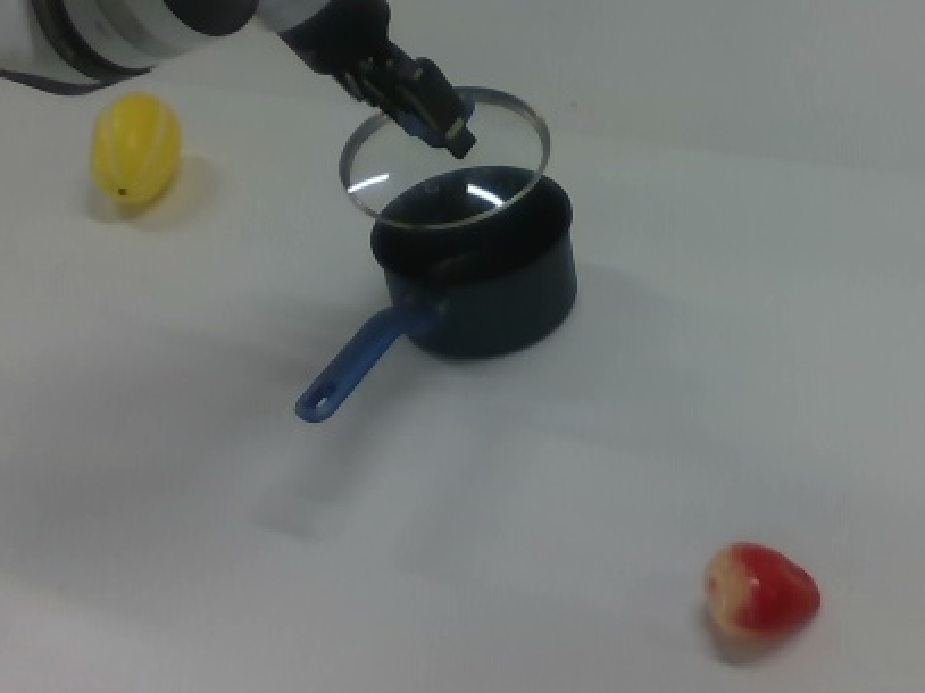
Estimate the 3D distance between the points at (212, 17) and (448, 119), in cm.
23.0
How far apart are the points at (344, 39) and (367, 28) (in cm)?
1.9
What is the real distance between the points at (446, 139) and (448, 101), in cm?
4.2
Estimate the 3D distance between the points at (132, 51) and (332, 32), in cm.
15.7
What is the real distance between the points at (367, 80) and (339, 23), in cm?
6.1
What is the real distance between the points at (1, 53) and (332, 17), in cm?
22.2
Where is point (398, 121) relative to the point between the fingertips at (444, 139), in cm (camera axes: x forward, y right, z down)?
0.4, -3.6, -1.5
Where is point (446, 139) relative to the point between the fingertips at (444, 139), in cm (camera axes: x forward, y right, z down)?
-4.2, 0.4, 0.2
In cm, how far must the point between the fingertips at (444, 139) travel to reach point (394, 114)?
4.4
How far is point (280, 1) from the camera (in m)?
0.92
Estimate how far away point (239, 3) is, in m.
0.84
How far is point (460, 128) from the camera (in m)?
1.04
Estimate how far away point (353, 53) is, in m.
0.97
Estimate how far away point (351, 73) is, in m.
1.02
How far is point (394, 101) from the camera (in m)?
1.01
